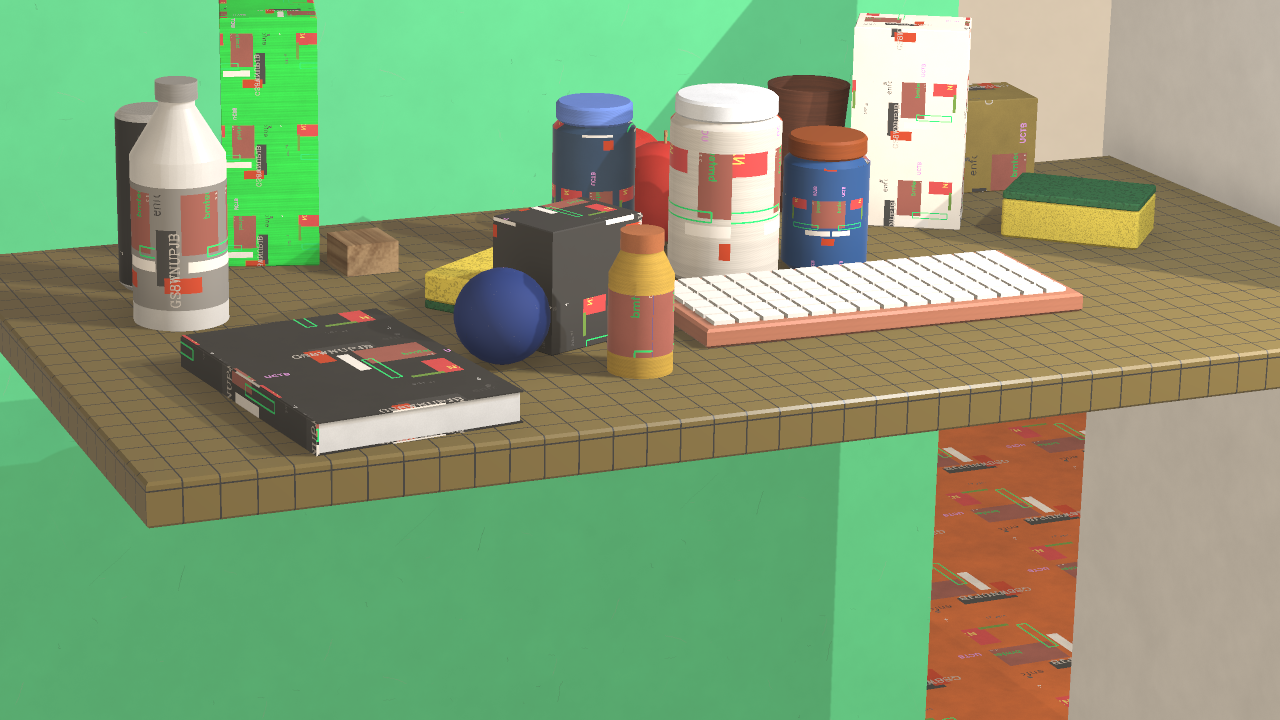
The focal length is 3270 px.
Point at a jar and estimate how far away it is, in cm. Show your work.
Position in the image: (724, 180)
Edges: (722, 274), (727, 83)
Span in the image = √((727 - 722)² + (274 - 83)²) = 191 px
Physical span ≈ 14.4 cm
Distance = focal length × physical span / span in the image = 3270 × 14.4 / 191 = 246.5 cm
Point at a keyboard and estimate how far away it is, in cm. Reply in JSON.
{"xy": [864, 298], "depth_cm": 236.9}
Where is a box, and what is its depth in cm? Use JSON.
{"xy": [270, 131], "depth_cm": 245.6}
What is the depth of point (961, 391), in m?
2.23
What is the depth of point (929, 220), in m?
2.63
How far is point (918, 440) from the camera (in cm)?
327.2
